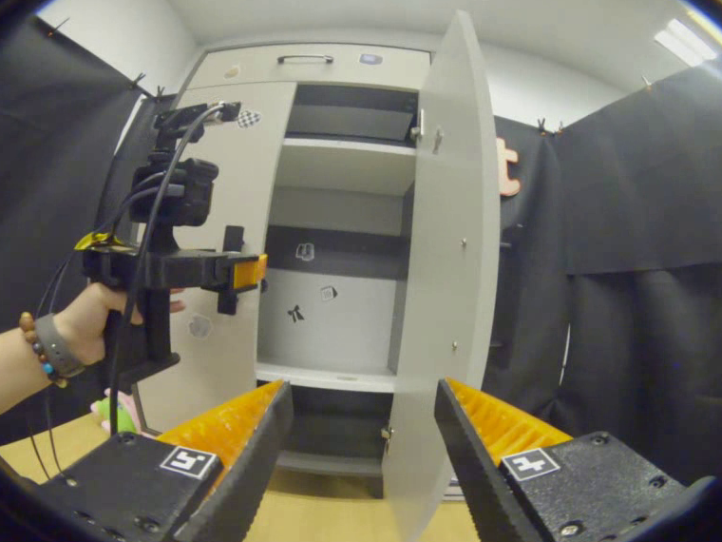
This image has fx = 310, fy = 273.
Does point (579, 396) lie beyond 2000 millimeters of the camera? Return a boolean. false
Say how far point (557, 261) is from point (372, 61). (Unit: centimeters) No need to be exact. 105
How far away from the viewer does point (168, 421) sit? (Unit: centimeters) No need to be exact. 44
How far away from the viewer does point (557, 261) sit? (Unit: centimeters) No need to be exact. 104
